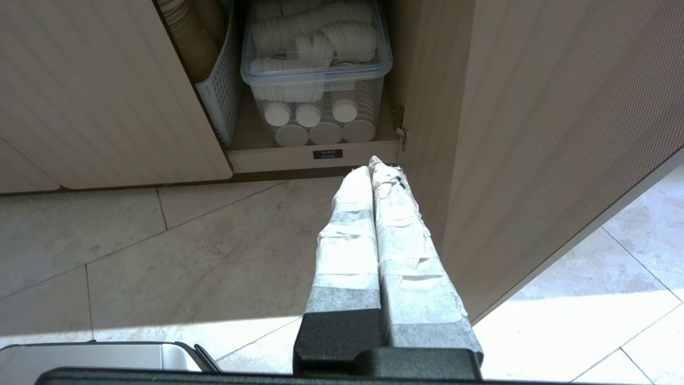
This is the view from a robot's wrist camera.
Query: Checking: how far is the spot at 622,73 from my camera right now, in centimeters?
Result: 21.7
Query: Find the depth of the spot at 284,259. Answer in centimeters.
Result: 78.0
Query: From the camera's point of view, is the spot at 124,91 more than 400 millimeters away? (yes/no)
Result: Yes.
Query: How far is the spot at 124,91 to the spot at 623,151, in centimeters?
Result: 71.6
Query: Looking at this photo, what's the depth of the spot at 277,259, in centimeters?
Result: 78.0
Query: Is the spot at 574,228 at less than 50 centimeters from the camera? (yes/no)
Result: Yes.
